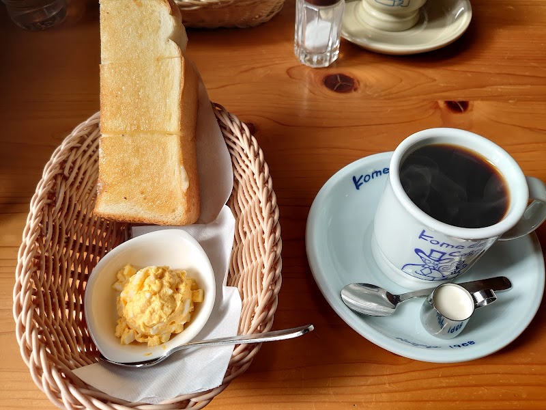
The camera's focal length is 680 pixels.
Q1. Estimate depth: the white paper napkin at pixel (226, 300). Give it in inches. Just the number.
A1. 16.5

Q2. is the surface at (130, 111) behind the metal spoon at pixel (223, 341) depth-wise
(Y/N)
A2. Y

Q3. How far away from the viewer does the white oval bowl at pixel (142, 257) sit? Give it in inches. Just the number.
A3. 17.4

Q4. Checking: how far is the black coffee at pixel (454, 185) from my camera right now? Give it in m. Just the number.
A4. 0.389

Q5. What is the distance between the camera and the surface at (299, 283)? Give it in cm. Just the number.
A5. 43.4

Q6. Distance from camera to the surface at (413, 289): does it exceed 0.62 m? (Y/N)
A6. N

